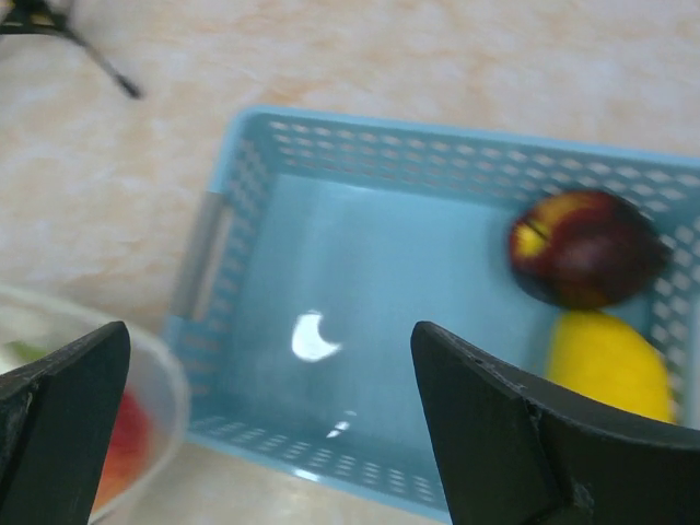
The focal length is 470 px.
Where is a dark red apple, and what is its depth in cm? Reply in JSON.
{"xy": [590, 254], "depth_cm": 26.2}
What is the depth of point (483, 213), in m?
0.340
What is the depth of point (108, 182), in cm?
41.4
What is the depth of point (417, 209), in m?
0.352
